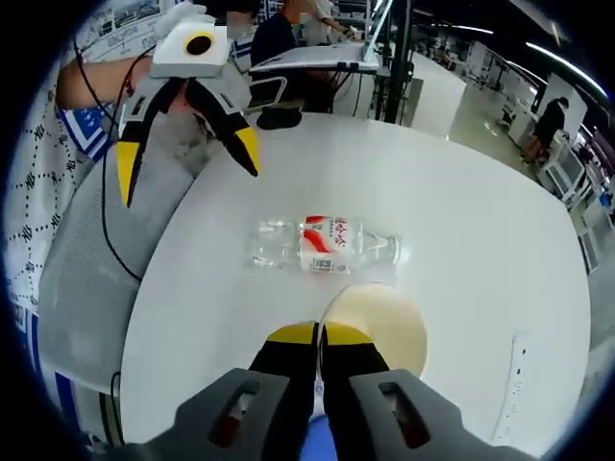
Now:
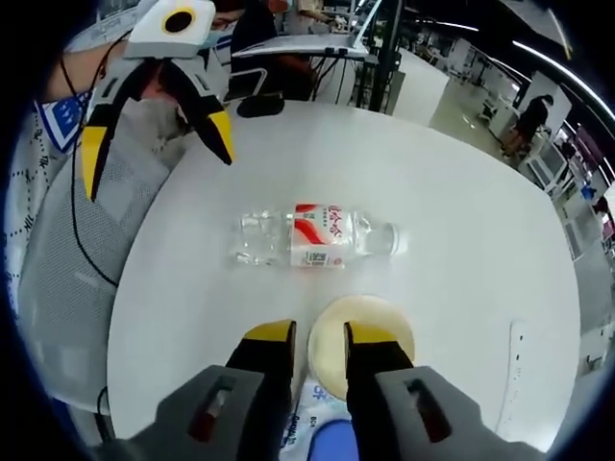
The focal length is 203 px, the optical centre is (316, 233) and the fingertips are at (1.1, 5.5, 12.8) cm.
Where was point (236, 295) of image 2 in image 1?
[251, 294]
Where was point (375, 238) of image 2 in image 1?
[379, 247]
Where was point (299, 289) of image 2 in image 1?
[307, 291]
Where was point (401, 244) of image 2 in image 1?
[403, 254]
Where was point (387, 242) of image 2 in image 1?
[390, 251]
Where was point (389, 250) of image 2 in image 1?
[392, 258]
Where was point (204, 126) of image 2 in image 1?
[231, 142]
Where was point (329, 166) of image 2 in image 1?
[342, 178]
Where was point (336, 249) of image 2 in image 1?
[340, 257]
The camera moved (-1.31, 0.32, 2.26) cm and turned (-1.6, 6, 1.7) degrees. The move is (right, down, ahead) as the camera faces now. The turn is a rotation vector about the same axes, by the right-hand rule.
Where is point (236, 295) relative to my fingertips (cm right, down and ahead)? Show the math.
Same point in image 1: (251, 294)
Lens distortion: small
Corrected for the turn = (251, 294) rotated by (1.6, -6, -1.7) degrees = (229, 292)
Shift in x = 229 - 236 = -7 px, too small to triangulate
Depth ≈ 19.1 cm
Right of the camera ≈ -8.2 cm
Down from the camera ≈ 6.4 cm
Offset = (right, down, depth) - fingertips = (-8.2, 6.4, 19.1) - (1.1, 5.5, 12.8) = (-9.3, 0.9, 6.3) cm
Would the fingertips close on that exact spot? no
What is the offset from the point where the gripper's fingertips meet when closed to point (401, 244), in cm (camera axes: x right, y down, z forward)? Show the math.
Same point in image 1: (403, 254)
Lens distortion: small
Corrected for the turn = (403, 254) rotated by (1.6, -6, -1.7) degrees = (379, 245)
Shift in x = 379 - 401 = -22 px
Pixels from centre = 379 - 316 = 63 px
Depth = (focal length × move right - pixels from centre × move ahead) / shift = (203 × (-1.31) - 63 × 2.26) / (-22) = (-265.93 - 142.38) / (-22) = -408.31 / (-22) = 18.6 cm
Right of the camera ≈ 8.2 cm
Down from the camera ≈ 1.1 cm
Offset = (right, down, depth) - fingertips = (8.2, 1.1, 18.6) - (1.1, 5.5, 12.8) = (7.1, -4.4, 5.8) cm
Would the fingertips close on that exact spot? no
